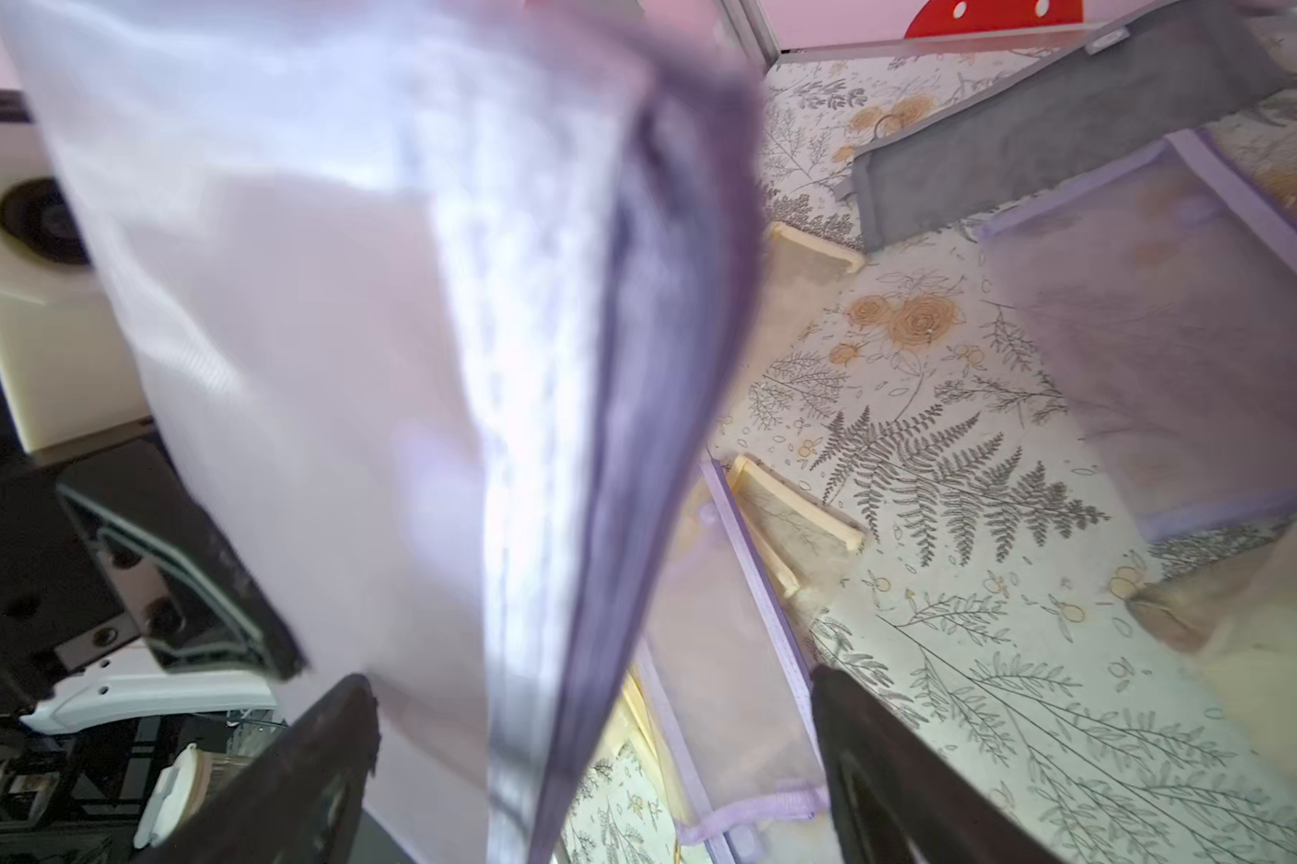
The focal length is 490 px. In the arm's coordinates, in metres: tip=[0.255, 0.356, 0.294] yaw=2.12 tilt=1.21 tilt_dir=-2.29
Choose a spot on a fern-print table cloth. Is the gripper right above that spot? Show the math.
Fern-print table cloth: at (907, 415)
Going straight down, the gripper lands at: (900, 783)
Offset right in the image ≈ 0.073 m
Offset up in the image ≈ 0.202 m
Image right, in the arm's axes = (cos(yaw), sin(yaw)) = (cos(2.12), sin(2.12)) = (-0.522, 0.853)
Image up, in the arm's axes = (-sin(yaw), cos(yaw)) = (-0.853, -0.522)
Move = offset right × image right + offset up × image up = 0.073 × (-0.522, 0.853) + 0.202 × (-0.853, -0.522) = (-0.210, -0.043) m
Target = tip + move = (0.255, 0.356) + (-0.210, -0.043) = (0.045, 0.313) m
Length of the move = √((-0.210)² + (-0.043)²) = 0.214 m
Lined up (within 0.02 m)? 0.214 ≥ 0.02, so no
